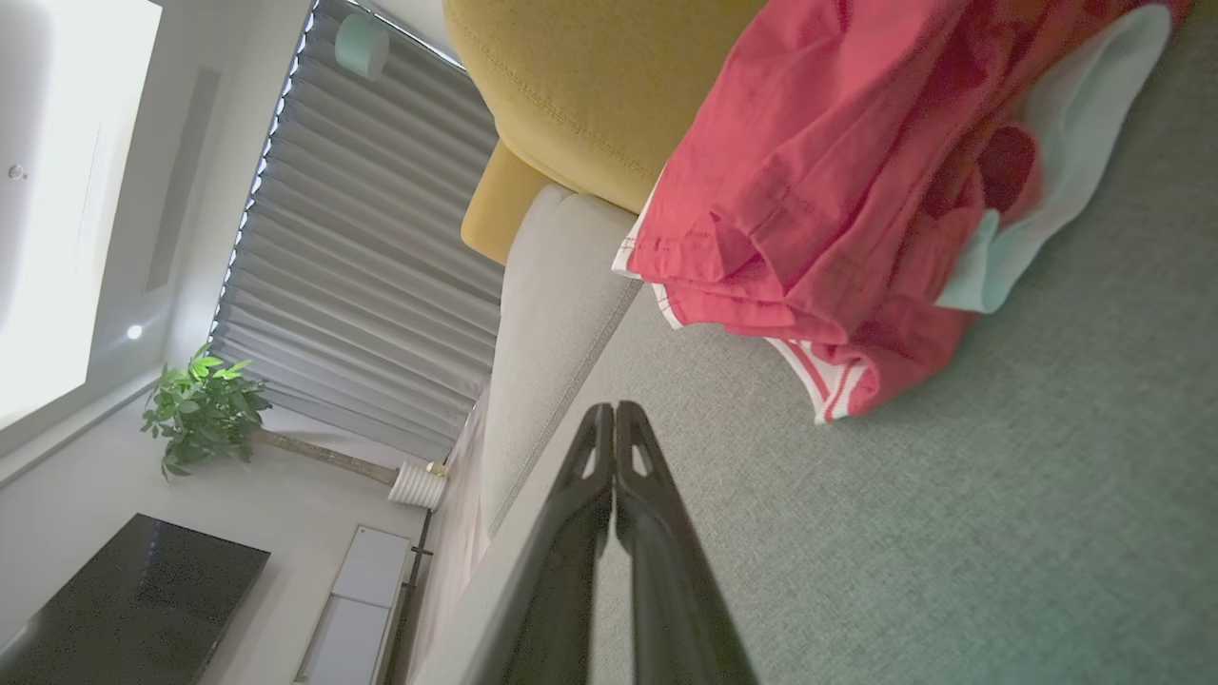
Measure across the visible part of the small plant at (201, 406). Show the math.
True size ~ 65.2 cm
Edge pixels: (184, 369), (227, 458)
Size in pixels = sqrt((227 - 184)**2 + (458 - 369)**2) = 99 px
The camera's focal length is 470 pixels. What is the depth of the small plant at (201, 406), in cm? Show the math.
Distance from the camera = focal length * true size / size in pixels = 470 * 65.2 / 99 = 309.5 cm
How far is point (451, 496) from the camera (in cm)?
325.3
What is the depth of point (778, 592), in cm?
17.1
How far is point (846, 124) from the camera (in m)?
0.12
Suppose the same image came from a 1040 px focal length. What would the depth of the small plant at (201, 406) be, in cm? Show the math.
Distance from the camera = focal length * true size / size in pixels = 1040 * 65.2 / 99 = 684.9 cm
